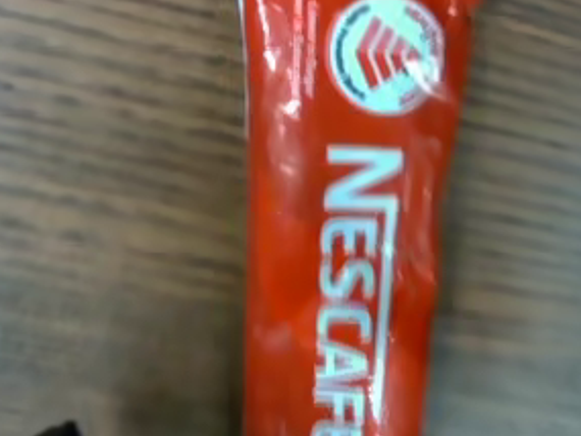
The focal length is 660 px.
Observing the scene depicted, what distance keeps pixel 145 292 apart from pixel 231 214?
0.059ft

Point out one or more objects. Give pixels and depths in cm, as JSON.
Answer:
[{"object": "red Nescafe stick", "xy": [349, 241], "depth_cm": 8.9}]

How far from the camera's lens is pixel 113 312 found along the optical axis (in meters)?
0.104

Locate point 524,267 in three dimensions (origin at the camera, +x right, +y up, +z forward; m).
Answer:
(0.039, -0.008, 0.106)

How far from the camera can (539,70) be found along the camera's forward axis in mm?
97

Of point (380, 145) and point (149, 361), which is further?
point (149, 361)

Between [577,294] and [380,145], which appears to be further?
[577,294]

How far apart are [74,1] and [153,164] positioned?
2.4cm

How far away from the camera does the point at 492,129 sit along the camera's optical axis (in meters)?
0.099

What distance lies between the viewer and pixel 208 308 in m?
0.104

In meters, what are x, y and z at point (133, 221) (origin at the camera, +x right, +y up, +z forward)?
(-0.023, 0.000, 0.100)

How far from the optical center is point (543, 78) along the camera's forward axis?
3.85 inches

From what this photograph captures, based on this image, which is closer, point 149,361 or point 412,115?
point 412,115

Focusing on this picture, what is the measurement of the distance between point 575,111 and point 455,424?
0.185 ft

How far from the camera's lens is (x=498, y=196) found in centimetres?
10.2

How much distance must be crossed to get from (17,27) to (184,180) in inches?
1.19

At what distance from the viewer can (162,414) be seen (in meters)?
0.109

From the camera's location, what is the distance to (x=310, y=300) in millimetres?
91
